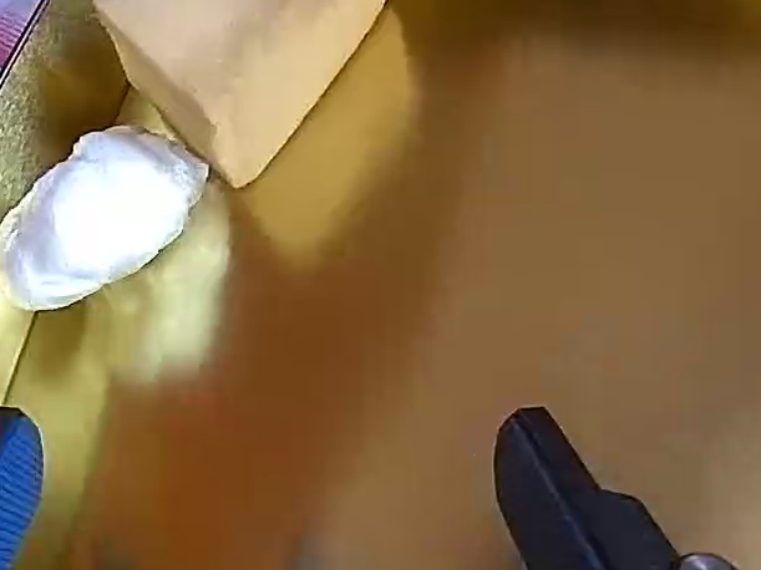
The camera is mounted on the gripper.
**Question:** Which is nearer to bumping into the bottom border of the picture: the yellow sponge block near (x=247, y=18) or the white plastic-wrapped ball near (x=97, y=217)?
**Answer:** The white plastic-wrapped ball.

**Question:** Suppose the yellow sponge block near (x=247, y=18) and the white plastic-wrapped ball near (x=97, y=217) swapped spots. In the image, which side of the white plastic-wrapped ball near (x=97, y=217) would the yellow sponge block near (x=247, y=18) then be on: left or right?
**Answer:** Left.

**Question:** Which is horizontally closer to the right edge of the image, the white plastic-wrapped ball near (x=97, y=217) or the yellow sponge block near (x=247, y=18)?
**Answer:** The yellow sponge block.

